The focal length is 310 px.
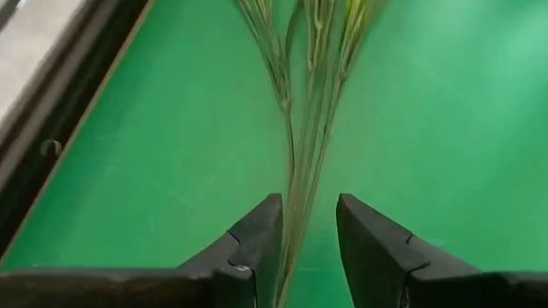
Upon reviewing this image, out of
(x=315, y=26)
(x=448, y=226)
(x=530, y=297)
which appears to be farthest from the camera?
(x=315, y=26)

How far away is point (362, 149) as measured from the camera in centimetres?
15.1

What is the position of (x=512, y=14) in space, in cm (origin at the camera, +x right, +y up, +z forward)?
(13.8, 8.1, 17.2)

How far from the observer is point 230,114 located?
15.9 cm

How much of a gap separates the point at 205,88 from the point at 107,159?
60 millimetres

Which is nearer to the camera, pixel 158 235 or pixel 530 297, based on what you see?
pixel 530 297

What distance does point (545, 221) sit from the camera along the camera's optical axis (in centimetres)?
13.8

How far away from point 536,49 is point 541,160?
66 millimetres

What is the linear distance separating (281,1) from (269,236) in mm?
149

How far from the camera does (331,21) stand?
0.556 ft

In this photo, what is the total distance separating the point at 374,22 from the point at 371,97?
0.158 ft

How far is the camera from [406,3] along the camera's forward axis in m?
0.177

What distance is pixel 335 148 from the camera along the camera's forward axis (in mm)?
152

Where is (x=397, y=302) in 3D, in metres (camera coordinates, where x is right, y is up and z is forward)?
(0.024, -0.029, 0.060)

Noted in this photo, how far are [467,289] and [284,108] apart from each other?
0.126 metres

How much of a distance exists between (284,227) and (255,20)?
115mm

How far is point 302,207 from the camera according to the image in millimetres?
143

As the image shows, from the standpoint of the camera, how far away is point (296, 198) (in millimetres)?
144

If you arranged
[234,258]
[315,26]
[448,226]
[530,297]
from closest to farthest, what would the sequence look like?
[530,297]
[234,258]
[448,226]
[315,26]

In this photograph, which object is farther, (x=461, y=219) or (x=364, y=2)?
(x=364, y=2)

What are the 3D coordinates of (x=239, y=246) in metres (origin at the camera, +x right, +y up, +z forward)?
(-0.007, -0.020, 0.067)

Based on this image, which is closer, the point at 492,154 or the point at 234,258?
the point at 234,258

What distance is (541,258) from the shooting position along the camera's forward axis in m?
0.133
